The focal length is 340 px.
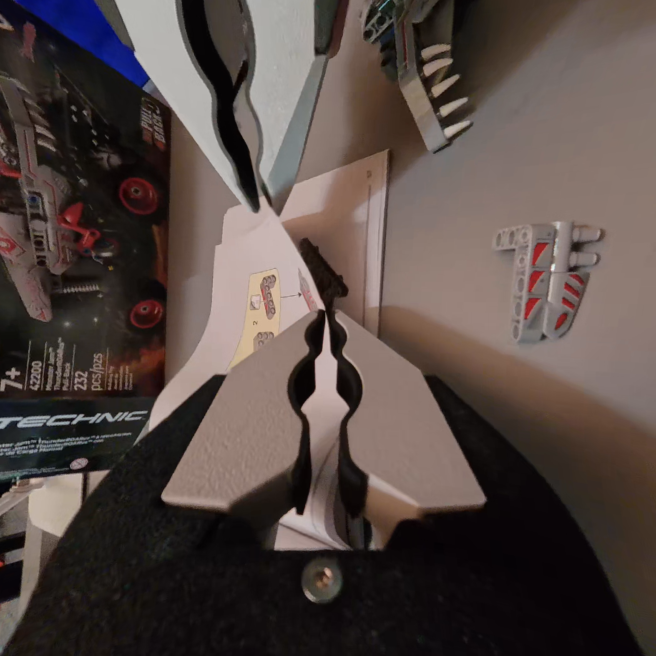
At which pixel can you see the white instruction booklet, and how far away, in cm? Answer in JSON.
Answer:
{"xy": [245, 295], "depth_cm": 22.0}

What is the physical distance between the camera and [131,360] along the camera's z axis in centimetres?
24.8

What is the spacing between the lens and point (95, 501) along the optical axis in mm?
62

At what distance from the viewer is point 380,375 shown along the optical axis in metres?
0.097

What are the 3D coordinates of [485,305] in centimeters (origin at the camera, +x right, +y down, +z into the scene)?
(6.2, -0.8, 13.5)

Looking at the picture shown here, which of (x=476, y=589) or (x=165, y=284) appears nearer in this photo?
(x=476, y=589)

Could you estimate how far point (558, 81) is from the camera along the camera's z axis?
13.3cm

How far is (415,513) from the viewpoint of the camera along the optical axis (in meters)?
0.061

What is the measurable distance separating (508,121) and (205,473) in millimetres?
166

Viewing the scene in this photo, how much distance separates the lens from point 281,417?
0.082 meters

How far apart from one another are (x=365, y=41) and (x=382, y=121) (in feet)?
0.157

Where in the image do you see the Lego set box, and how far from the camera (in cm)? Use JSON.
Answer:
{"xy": [33, 208], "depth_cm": 21.8}

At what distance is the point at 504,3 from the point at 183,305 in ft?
0.816

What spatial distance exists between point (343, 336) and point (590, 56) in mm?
134

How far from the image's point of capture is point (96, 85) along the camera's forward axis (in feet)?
0.879

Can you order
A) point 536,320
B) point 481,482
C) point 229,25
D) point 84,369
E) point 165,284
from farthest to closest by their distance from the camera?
point 165,284 → point 84,369 → point 229,25 → point 536,320 → point 481,482

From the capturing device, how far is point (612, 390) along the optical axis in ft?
0.353

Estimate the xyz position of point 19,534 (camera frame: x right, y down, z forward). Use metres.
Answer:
(-1.434, 0.967, 1.486)

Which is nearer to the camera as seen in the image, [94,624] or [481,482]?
[94,624]
